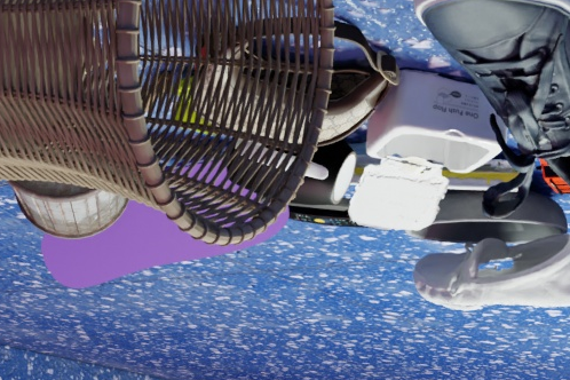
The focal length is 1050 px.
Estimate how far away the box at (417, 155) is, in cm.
95.0
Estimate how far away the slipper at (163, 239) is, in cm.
115.3
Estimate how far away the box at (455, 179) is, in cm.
105.6
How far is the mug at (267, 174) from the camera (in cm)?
94.5
